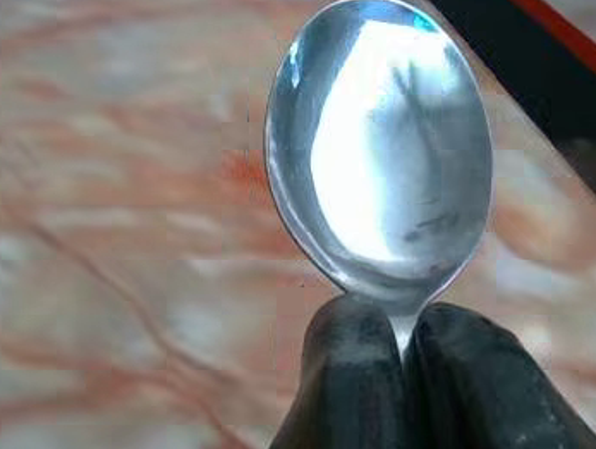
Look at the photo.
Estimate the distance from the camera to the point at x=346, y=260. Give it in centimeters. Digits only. 11.4
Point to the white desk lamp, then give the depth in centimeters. not found
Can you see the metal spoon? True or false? true
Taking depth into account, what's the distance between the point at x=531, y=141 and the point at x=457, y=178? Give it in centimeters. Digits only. 21.5
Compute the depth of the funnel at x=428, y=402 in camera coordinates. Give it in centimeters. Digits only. no funnel in view
